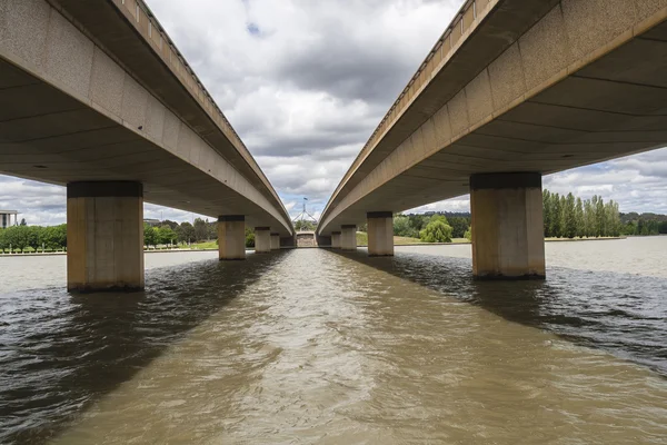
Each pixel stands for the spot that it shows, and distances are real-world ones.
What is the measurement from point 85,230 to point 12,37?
1508 cm

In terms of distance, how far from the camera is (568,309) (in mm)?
13602

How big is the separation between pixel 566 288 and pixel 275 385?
1508cm

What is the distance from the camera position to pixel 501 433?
5258mm

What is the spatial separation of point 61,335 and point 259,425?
8.19 metres

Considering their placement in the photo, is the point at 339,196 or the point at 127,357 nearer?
the point at 127,357

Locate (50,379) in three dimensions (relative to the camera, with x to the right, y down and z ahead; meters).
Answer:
(-4.55, 2.53, 7.80)

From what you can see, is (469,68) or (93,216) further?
(93,216)

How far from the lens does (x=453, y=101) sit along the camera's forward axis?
588 inches

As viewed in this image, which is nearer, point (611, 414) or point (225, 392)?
point (611, 414)

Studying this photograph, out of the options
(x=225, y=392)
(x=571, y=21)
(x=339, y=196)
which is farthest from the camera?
(x=339, y=196)

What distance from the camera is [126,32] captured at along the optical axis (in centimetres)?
967

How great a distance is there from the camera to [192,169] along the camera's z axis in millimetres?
19453

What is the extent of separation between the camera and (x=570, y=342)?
9.58 meters

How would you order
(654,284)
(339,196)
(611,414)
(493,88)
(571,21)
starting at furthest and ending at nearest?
(339,196), (654,284), (493,88), (571,21), (611,414)

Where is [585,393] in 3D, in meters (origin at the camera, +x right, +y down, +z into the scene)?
(3.38, 2.29, 6.50)

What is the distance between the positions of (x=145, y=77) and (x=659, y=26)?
1080 centimetres

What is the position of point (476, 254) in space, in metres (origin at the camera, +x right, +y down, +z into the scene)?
(6.57, 1.46, 22.30)

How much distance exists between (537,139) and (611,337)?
7.02 m

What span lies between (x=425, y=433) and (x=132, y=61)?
10.0m

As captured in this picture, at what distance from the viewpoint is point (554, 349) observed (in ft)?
29.4

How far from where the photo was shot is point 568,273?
84.0ft

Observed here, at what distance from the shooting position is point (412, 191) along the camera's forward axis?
32.4 meters
